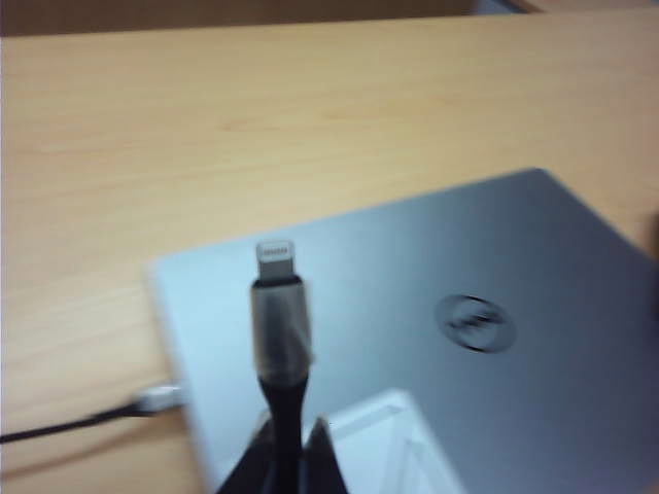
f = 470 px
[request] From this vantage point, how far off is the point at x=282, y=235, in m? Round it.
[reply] 0.30 metres
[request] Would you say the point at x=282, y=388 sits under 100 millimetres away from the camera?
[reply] Yes
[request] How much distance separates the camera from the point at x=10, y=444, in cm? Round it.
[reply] 22 centimetres
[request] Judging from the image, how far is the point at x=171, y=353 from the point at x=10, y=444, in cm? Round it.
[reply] 8 centimetres
